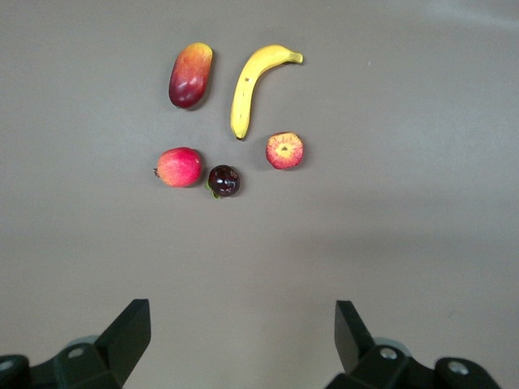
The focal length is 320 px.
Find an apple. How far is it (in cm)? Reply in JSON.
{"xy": [285, 149], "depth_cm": 55.2}
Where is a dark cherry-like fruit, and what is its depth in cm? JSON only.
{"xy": [224, 178], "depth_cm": 57.7}
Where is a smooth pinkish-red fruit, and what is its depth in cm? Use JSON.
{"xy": [179, 165], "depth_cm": 55.9}
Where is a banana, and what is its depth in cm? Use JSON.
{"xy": [269, 57], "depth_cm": 56.1}
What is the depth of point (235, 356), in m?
0.670
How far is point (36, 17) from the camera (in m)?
0.604
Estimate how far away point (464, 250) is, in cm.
62.1
